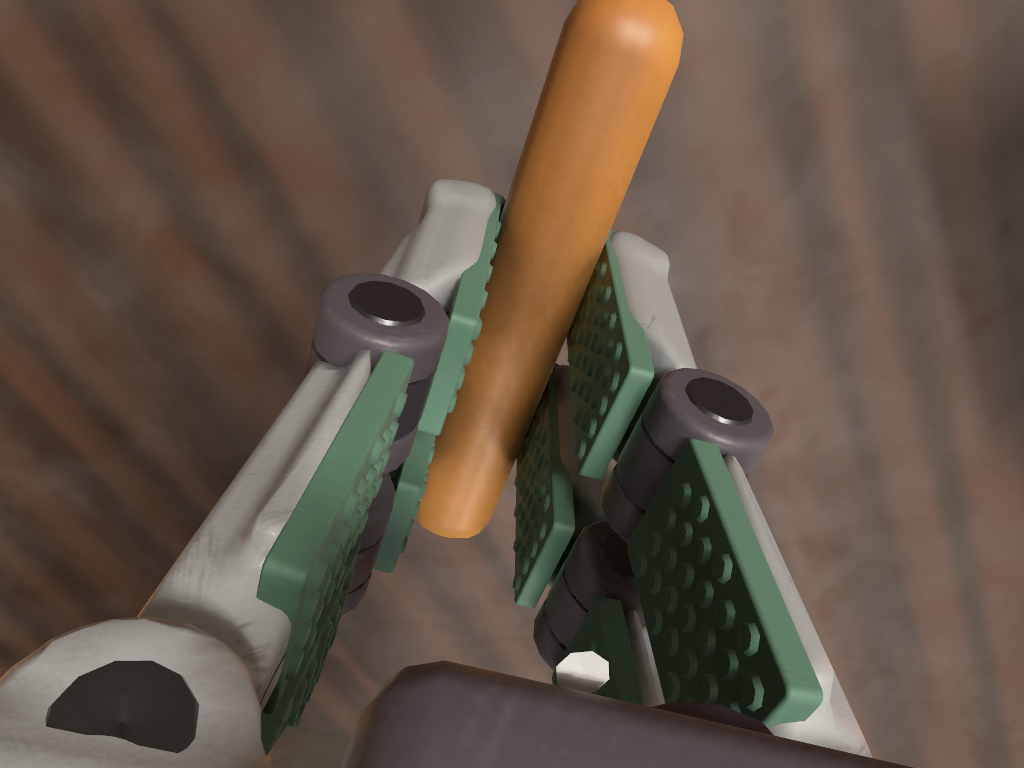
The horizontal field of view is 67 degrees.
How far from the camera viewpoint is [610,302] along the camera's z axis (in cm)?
11.9

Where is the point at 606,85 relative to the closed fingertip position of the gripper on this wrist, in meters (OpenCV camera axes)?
(0.014, -0.041, -0.026)

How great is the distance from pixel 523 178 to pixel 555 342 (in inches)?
1.15

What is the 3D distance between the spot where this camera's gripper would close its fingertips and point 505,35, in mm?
166

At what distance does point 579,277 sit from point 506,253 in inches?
0.50

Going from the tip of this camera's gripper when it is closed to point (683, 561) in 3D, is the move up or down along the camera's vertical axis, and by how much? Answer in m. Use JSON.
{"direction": "down", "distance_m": 0.021}

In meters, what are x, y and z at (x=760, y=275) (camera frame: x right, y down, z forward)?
(0.097, -0.042, 0.301)

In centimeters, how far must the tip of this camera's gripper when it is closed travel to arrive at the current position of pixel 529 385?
0.5

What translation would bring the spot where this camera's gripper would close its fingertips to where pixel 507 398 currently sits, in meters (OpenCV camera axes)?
(0.000, 0.004, 0.003)

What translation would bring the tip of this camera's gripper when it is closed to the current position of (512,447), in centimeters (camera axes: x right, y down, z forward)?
(0.1, 1.3, 1.2)

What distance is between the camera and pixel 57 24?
257 mm

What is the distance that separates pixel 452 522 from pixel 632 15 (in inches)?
3.83

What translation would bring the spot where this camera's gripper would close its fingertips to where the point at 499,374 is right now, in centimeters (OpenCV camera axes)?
(-0.1, 0.0, 0.0)

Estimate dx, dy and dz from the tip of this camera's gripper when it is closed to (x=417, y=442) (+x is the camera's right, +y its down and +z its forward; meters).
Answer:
(-0.014, 0.011, -0.014)

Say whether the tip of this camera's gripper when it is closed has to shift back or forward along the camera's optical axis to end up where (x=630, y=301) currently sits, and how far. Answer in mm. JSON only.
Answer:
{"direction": "back", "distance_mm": 20}

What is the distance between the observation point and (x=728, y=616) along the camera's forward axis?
75mm

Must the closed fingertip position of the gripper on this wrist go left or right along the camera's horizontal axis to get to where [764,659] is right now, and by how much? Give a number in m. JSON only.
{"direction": "right", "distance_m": 0.024}

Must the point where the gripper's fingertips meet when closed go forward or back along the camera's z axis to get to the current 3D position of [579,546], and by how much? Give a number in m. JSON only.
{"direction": "back", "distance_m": 0.022}

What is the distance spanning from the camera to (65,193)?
289 millimetres

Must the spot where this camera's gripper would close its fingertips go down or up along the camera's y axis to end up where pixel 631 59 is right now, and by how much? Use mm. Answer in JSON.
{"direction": "up", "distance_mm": 44}
